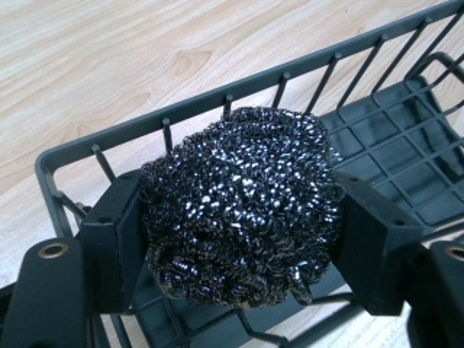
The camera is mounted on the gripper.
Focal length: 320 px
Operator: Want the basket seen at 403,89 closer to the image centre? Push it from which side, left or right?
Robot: right
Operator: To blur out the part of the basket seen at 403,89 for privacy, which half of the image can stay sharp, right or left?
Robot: left
